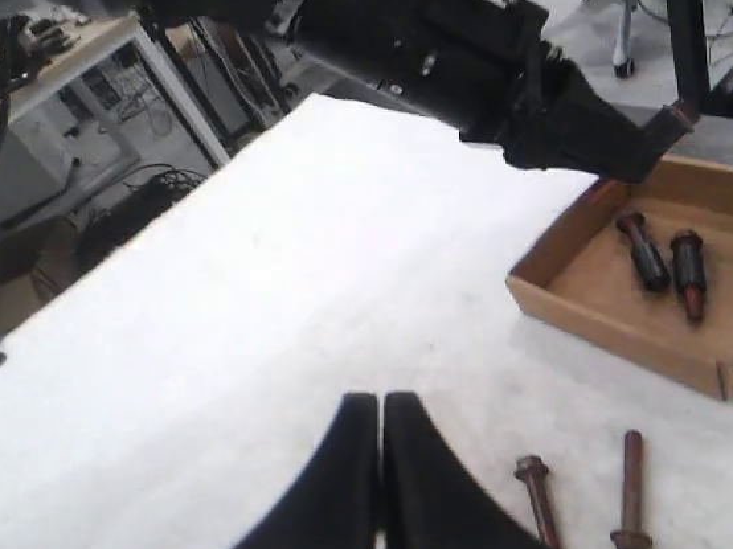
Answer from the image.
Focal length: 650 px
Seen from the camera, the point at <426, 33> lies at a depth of 308 mm.
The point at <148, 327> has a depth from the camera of 666 mm.
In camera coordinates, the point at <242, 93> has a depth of 2462 mm.
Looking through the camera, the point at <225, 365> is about 576 mm away.
